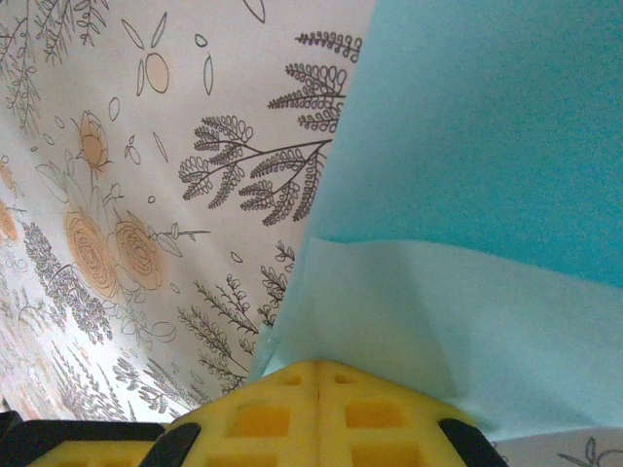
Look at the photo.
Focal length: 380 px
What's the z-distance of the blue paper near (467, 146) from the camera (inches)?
2.2 inches.
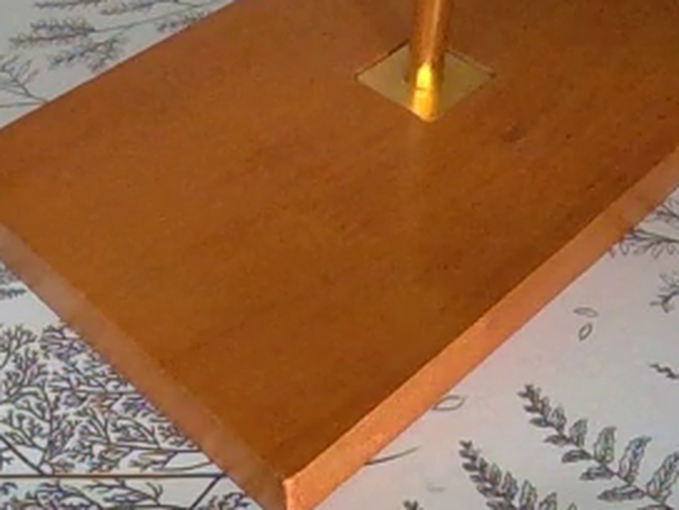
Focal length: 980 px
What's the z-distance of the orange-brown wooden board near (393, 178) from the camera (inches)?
9.0 inches.
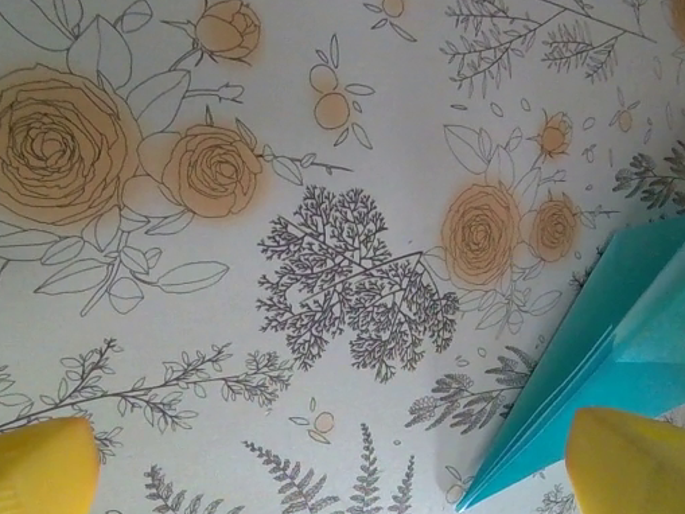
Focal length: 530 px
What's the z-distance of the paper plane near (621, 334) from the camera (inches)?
8.9 inches.
